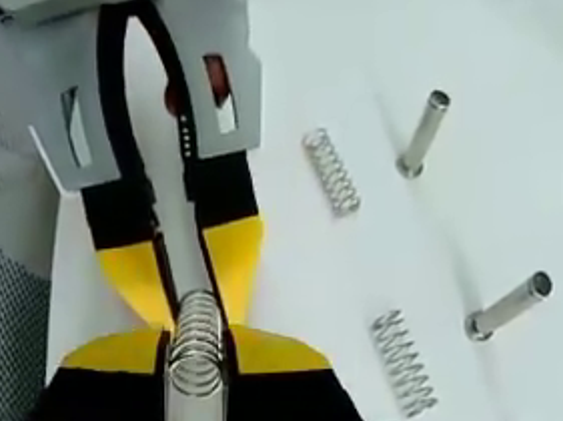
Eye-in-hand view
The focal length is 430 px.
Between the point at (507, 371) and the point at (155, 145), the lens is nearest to the point at (507, 371).
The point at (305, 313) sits 20.1 centimeters from the camera.
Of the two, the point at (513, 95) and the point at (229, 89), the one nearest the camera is the point at (229, 89).
